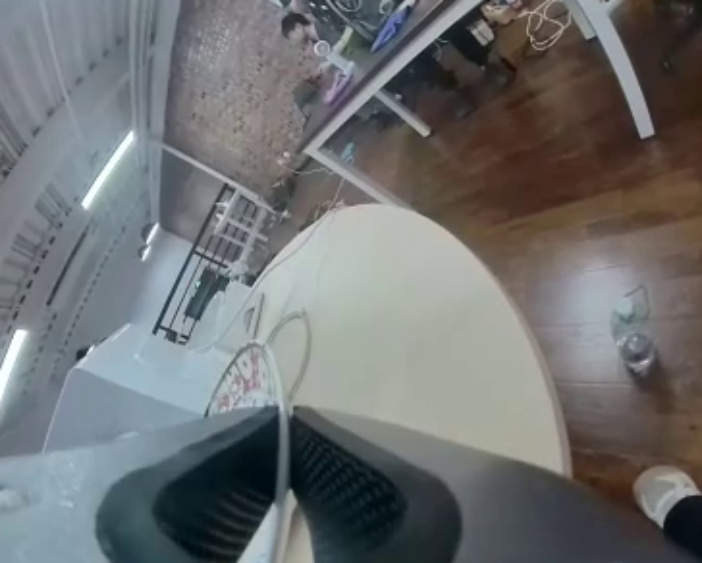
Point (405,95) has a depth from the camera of 2.15 metres.
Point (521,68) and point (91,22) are 3.37 metres apart.
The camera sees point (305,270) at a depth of 0.52 metres.
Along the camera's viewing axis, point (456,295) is 0.25 metres out.
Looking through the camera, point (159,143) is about 3.78 metres away.
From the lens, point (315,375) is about 0.35 metres away.
